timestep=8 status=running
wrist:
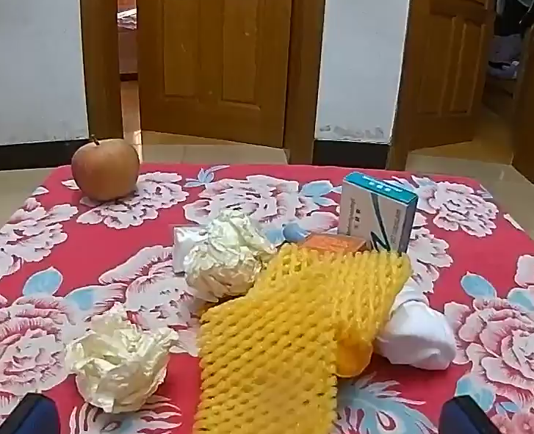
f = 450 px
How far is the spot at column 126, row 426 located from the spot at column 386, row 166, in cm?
197.4 cm
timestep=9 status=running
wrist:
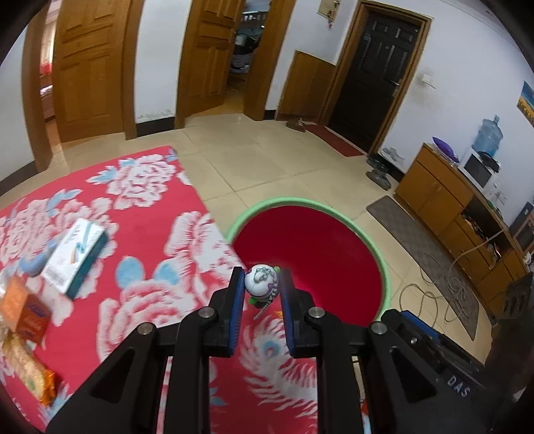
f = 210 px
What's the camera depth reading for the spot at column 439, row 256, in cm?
117.4 cm
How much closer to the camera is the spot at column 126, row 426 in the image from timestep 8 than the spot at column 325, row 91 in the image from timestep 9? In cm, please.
195.9 cm
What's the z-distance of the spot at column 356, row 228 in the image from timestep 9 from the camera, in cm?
31.5 cm
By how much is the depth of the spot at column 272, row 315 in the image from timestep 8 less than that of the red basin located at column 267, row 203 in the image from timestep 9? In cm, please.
9.1 cm
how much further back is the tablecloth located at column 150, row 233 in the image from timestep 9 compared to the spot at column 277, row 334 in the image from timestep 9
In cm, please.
4.2 cm
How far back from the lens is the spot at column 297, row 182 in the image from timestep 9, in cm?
136.0 cm
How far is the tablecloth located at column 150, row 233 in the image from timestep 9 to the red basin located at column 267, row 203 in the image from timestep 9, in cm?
17.3 cm
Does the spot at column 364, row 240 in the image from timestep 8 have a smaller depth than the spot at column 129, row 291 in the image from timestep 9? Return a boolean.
False
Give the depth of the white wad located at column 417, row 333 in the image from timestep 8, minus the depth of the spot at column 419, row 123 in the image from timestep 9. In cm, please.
-124.1 cm
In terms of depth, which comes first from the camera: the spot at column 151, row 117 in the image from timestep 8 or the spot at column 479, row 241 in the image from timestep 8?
The spot at column 479, row 241 in the image from timestep 8
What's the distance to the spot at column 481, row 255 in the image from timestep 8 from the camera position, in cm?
39.5 cm
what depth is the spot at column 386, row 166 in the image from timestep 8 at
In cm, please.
205.2 cm
